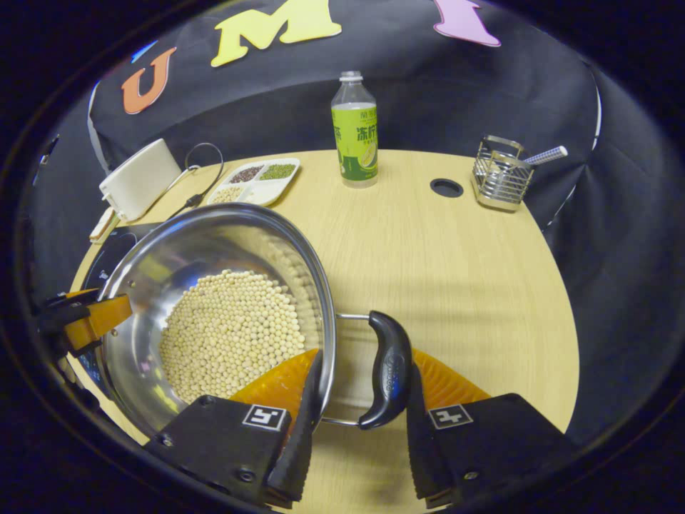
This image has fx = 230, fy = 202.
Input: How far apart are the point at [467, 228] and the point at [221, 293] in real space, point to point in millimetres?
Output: 327 millimetres
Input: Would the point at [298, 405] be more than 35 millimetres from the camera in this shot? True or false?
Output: true
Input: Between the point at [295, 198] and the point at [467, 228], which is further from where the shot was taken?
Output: the point at [295, 198]
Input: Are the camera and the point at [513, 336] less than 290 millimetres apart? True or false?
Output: true
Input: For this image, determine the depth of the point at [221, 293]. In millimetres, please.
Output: 221 millimetres
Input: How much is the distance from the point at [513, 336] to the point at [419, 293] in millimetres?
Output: 124 millimetres
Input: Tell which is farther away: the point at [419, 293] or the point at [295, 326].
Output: the point at [419, 293]
